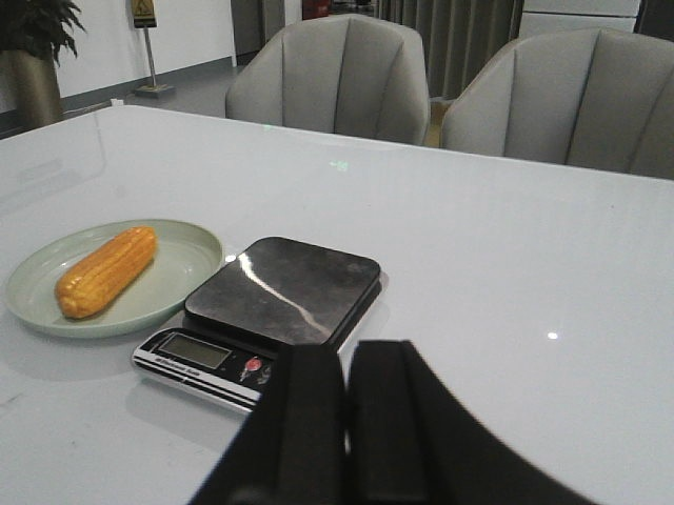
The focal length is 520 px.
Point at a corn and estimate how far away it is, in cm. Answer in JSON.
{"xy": [95, 281], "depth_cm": 46.0}
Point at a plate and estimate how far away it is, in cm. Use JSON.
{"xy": [187, 257], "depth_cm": 55.4}
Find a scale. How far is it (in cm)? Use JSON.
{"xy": [289, 291], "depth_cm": 44.7}
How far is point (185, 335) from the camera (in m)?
0.419
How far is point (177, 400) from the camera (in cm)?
39.3
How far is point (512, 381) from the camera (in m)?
0.412
